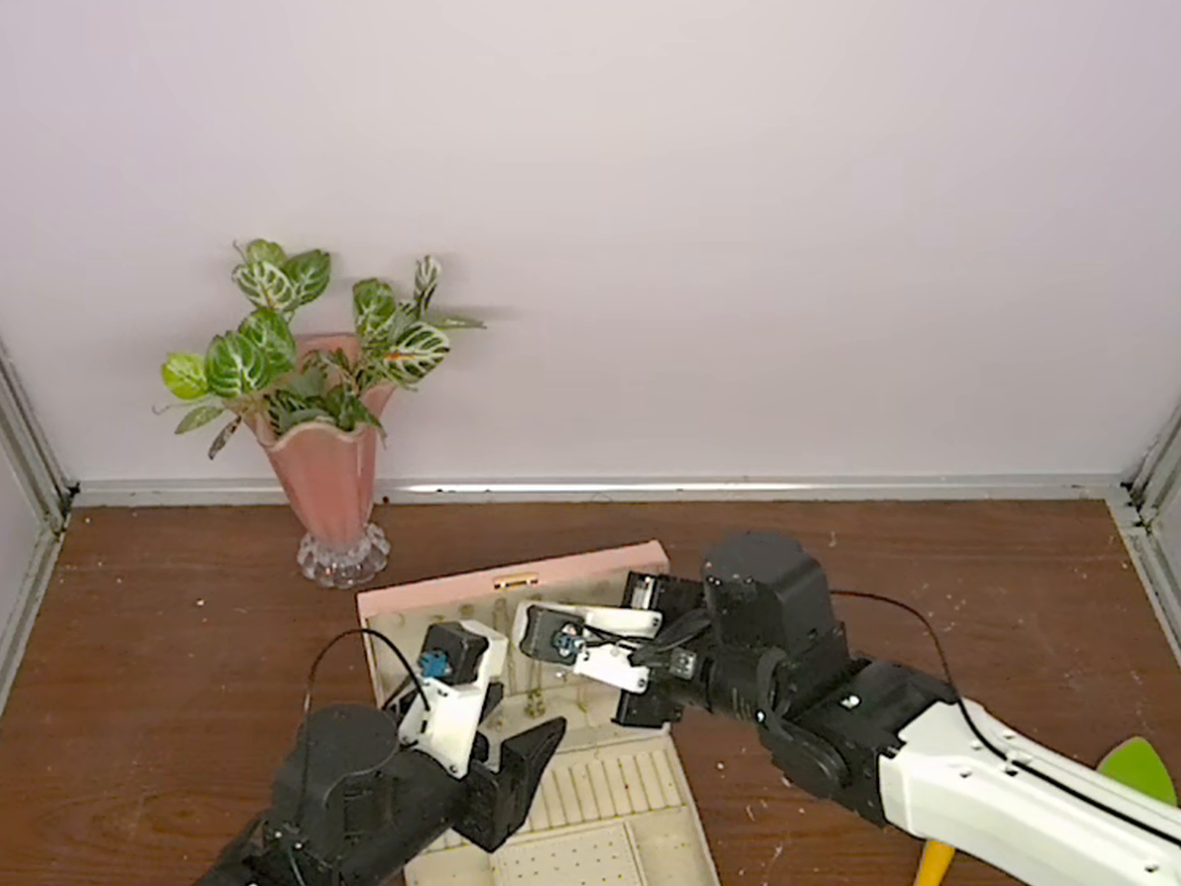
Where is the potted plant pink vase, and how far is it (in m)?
(316, 403), 1.034 m
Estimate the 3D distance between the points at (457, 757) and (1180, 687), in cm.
75.0
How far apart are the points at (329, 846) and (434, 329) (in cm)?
49.0
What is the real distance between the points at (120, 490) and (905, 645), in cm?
84.9
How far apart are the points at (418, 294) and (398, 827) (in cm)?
49.5
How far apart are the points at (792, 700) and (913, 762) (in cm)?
8.2
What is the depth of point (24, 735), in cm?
106.3
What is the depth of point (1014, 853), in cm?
55.4
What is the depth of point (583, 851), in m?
0.889
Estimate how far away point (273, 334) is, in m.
0.972
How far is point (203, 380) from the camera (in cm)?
92.2
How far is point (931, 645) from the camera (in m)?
1.114
